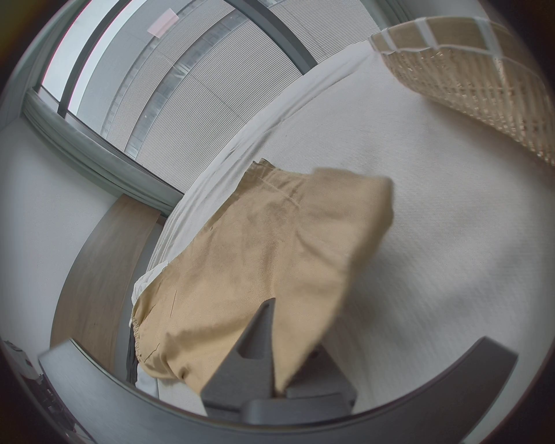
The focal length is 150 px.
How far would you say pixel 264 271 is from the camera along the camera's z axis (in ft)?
0.365

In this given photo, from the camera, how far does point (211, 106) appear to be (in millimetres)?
811

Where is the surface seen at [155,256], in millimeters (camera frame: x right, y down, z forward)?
(-714, 199, 719)

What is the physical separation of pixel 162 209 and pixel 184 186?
10.90 inches

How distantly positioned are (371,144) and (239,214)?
166mm

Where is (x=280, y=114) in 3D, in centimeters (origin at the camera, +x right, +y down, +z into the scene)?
(0.9, -29.3, 35.4)

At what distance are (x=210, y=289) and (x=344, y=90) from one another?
367 millimetres

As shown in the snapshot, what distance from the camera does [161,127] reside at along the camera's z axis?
31.39 inches

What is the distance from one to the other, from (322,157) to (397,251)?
0.118 meters

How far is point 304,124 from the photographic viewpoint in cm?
22.2

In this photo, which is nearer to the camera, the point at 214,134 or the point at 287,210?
the point at 287,210

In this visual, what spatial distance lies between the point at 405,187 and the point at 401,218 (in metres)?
0.022

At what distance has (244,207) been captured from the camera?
0.622ft

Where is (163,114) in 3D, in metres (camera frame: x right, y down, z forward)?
(-0.797, -0.756, 0.751)

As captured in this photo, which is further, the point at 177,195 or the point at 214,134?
the point at 177,195

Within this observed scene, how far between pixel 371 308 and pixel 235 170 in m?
0.338

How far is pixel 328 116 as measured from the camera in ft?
0.604

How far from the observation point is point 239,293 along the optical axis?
114 mm

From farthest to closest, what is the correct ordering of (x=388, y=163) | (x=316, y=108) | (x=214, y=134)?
(x=214, y=134) > (x=316, y=108) > (x=388, y=163)

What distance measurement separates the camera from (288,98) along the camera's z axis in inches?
17.24

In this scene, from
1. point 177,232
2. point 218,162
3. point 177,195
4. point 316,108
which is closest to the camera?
point 316,108

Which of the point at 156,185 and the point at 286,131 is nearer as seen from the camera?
the point at 286,131

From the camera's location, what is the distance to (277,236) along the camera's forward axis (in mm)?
124
